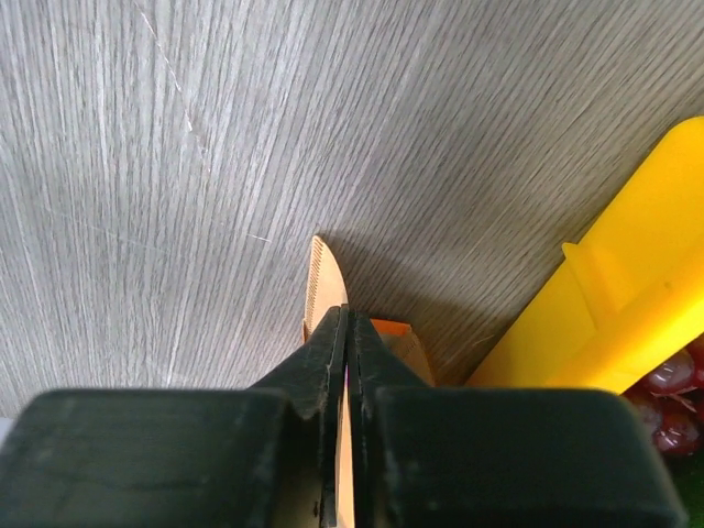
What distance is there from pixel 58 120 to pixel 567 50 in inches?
6.39

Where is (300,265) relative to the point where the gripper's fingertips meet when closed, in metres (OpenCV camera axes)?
(-0.020, -0.017, 0.037)

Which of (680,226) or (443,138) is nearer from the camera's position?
(680,226)

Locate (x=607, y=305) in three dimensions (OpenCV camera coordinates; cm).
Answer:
(7.1, 1.2, 11.9)

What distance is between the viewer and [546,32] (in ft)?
0.382

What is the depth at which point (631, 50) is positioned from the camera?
118 millimetres

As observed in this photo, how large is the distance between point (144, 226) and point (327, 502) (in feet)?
0.465

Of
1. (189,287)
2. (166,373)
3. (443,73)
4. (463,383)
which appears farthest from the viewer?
(166,373)

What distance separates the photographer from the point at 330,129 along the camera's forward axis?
14.1 centimetres

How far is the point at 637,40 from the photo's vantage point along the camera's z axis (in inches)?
4.58

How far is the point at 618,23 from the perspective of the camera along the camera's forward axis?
0.114m

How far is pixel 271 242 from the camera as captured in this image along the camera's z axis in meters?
0.179

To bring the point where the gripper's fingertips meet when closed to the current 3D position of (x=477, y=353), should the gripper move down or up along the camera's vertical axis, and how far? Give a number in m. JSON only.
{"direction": "down", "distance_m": 0.028}

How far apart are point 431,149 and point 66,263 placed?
17.1 cm

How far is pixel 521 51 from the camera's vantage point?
12.0 cm

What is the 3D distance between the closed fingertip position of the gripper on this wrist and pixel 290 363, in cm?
5.8

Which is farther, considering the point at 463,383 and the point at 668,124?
the point at 463,383

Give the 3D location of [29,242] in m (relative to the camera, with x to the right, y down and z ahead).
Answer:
(-0.143, -0.009, 0.188)

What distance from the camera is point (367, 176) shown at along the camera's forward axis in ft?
0.501

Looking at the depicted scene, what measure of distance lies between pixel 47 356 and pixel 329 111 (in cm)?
23.9

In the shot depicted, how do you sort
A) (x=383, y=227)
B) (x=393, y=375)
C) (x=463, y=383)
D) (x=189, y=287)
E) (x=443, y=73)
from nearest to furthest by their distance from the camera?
(x=393, y=375), (x=443, y=73), (x=383, y=227), (x=189, y=287), (x=463, y=383)

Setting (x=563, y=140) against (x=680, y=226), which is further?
(x=563, y=140)

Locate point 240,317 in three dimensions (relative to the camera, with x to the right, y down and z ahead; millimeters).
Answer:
(-57, 27, 216)

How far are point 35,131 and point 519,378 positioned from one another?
0.198 m

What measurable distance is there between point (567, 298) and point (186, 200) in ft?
0.480

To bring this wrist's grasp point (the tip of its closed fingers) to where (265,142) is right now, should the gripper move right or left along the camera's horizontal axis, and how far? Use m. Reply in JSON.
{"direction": "left", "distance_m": 0.027}

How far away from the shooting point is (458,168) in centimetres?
14.8
